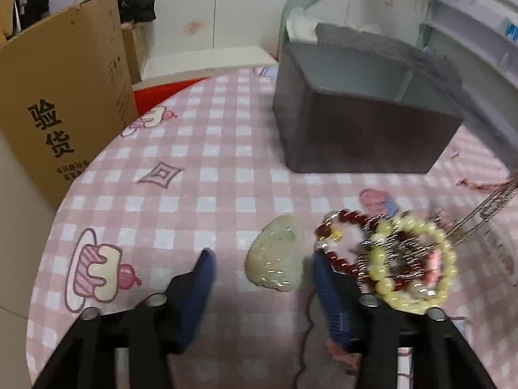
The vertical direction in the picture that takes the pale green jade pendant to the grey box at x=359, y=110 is up.
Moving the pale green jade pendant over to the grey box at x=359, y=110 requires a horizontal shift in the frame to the right.
